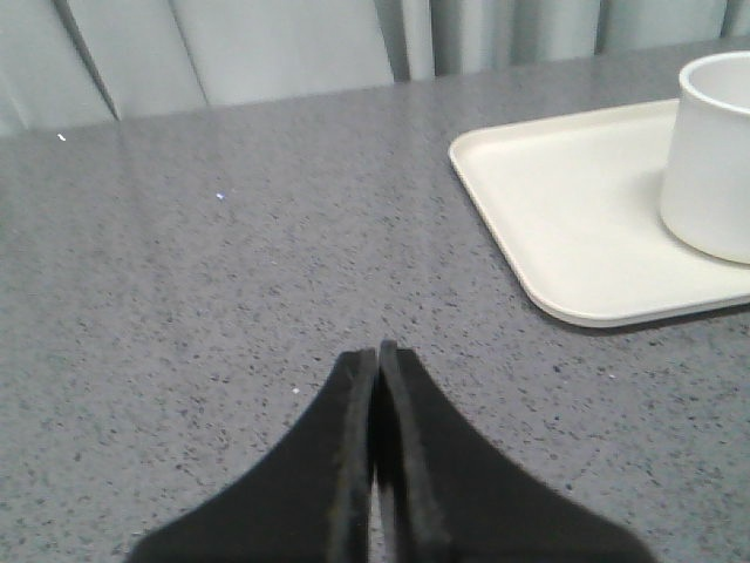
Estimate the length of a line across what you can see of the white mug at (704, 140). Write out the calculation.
Actual size ≈ 10.7 cm
Opposite edges: (704, 58), (704, 251)
Size in the image = 251 − 58 = 193 px
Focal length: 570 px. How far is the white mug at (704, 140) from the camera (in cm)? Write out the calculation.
Distance = focal length × actual size ÷ size in the image = 570 × 10.7 ÷ 193 = 31.6 cm
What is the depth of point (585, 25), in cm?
59.4
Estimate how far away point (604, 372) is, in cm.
26.6
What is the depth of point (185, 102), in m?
0.572
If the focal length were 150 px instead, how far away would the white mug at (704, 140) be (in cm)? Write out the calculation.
Distance = focal length × actual size ÷ size in the image = 150 × 10.7 ÷ 193 = 8.3 cm
